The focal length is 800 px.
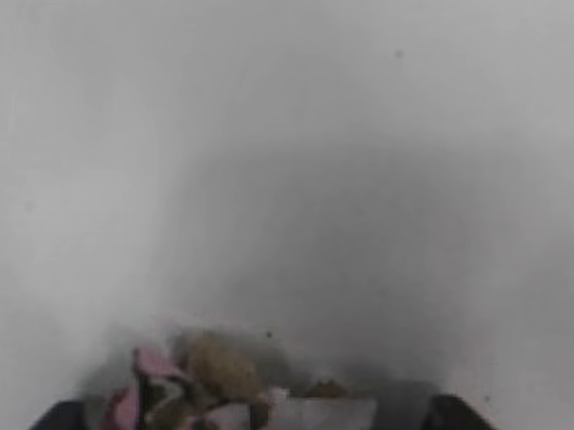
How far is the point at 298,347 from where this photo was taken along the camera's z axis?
11.8cm

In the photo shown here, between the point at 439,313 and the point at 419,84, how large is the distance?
3.3 cm

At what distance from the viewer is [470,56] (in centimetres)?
10.7

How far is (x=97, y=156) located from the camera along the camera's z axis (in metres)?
0.109

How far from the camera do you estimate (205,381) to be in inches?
4.17

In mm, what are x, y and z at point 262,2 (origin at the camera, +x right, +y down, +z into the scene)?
(-3, -27, 105)

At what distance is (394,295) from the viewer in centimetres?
11.6

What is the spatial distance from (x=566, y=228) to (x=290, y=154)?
4.0 cm

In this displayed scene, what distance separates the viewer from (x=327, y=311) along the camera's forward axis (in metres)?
0.116

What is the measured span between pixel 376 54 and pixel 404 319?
1.49 inches

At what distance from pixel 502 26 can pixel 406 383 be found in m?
0.052

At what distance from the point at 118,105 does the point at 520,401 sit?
7.3 cm

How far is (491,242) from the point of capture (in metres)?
0.114

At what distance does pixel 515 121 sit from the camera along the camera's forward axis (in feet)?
0.361

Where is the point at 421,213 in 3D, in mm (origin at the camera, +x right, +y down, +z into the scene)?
(19, 0, 113)

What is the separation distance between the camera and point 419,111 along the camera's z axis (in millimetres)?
109

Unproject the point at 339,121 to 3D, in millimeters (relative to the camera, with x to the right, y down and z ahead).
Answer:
(7, -13, 109)
